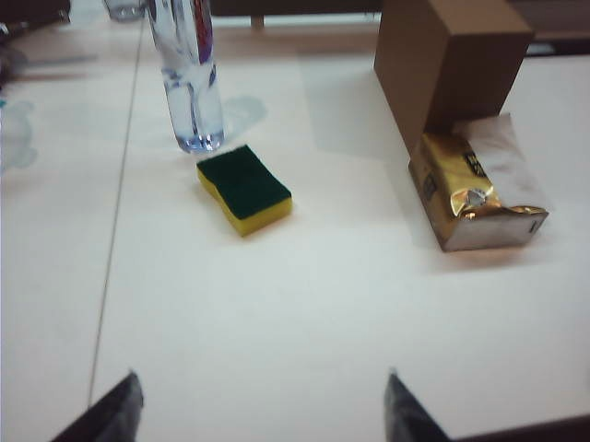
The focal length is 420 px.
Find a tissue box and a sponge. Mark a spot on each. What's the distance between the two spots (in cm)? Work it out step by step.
Tissue box: at (467, 215), depth ≈ 42.5 cm
Sponge: at (253, 198), depth ≈ 46.4 cm
Difference in the image plane ≈ 22.3 cm
Depth difference = 46.4 - 42.5 = 3.9 cm
Total distance = √(difference in the image plane² + depth difference²) = √(22.3² + 3.9²) = 22.6 cm
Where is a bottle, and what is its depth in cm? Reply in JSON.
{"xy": [181, 22], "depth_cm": 41.8}
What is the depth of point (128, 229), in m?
0.463
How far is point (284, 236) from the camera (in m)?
0.466
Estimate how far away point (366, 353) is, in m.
0.385
